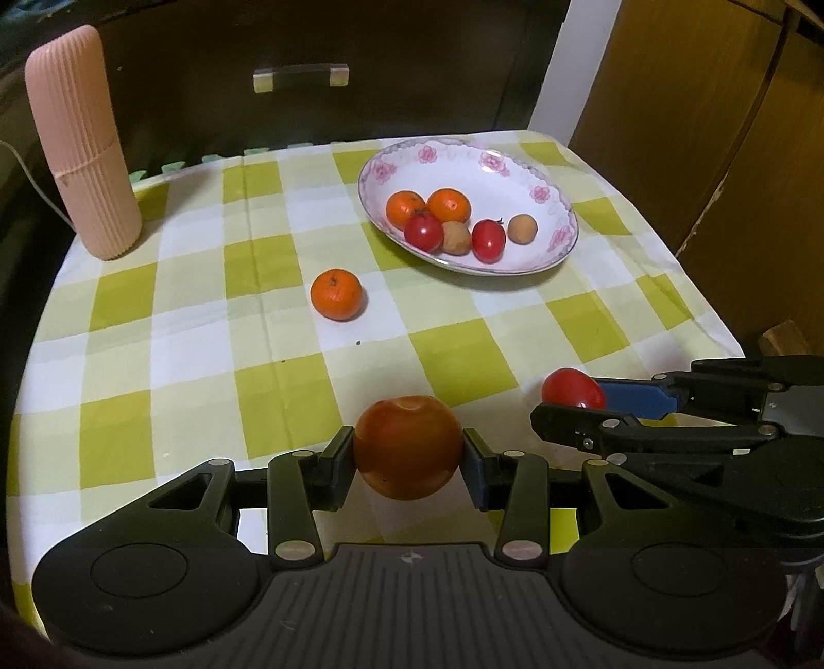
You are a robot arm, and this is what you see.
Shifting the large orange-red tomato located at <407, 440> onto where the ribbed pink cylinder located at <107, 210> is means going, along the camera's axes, 22 centimeters to the left, 13 centimeters up and 8 centimeters forward.
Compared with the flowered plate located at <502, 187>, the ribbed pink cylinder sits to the left in the photo.
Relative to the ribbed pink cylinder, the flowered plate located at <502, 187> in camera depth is farther.
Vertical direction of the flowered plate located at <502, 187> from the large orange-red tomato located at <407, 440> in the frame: up
